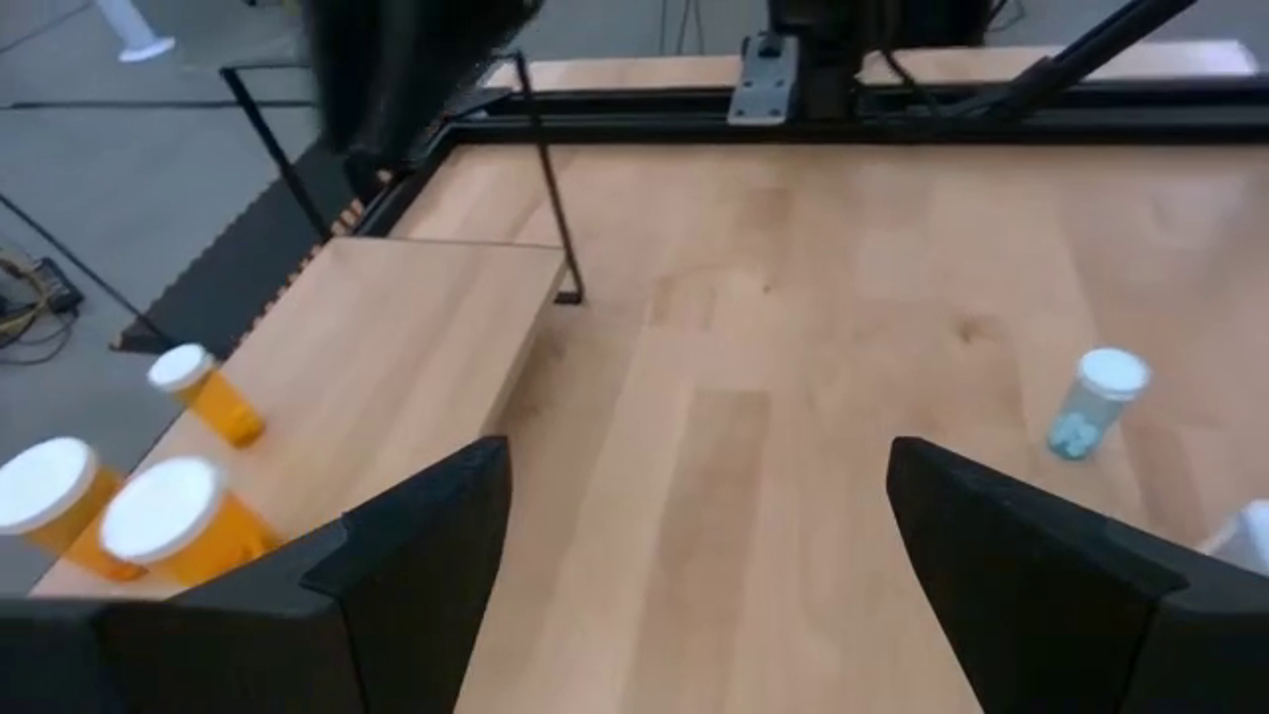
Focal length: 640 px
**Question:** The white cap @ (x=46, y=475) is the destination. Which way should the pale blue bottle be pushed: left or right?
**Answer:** left

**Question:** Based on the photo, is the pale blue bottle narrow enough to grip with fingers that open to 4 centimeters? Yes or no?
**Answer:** yes

